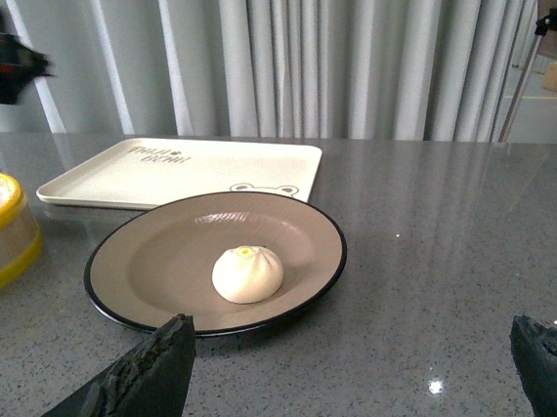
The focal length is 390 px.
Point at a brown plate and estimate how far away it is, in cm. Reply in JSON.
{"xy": [149, 272], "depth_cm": 35.2}
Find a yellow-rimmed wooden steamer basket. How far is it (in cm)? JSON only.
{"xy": [21, 234], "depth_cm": 39.0}
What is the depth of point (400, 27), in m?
0.71
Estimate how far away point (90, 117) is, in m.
0.83
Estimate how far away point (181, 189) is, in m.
0.57
